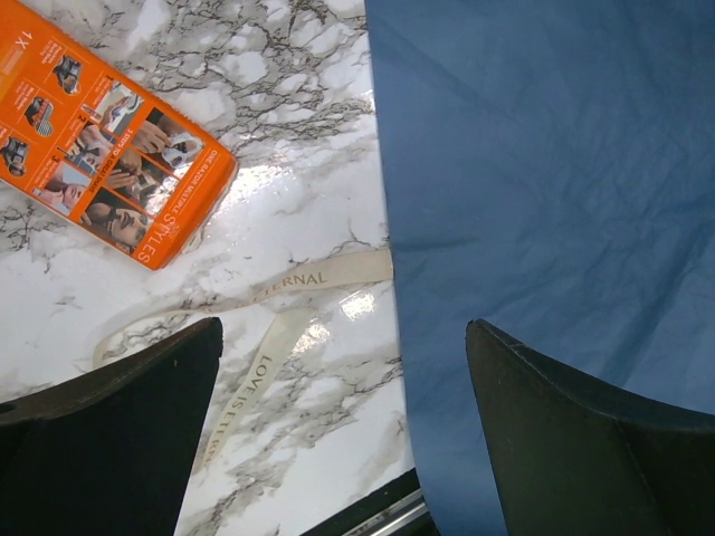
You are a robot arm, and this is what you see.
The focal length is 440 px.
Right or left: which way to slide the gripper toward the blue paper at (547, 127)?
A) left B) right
B
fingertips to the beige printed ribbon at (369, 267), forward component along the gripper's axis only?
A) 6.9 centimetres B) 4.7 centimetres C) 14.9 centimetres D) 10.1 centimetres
C
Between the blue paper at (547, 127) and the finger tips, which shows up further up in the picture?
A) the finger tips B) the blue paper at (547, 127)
B
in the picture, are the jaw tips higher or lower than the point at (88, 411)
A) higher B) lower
A
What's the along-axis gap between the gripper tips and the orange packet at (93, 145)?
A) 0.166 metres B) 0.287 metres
A
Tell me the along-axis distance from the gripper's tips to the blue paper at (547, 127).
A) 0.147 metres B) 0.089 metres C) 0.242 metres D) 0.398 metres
C
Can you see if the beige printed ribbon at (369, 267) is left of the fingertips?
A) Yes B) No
B
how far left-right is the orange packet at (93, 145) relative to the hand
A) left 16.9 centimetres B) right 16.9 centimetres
A
